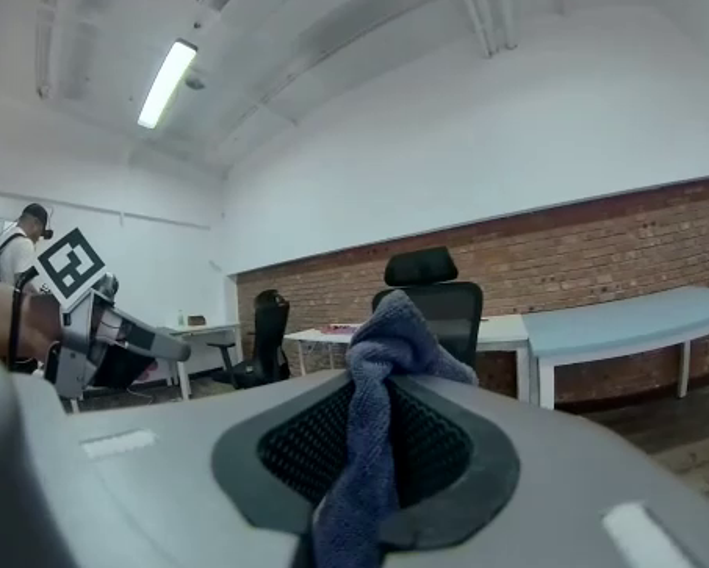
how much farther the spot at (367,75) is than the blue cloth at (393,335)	1.64 meters
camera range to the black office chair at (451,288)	0.97 meters
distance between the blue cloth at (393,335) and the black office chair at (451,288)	0.95 meters
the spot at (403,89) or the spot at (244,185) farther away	the spot at (244,185)
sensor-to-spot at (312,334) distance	1.79 meters
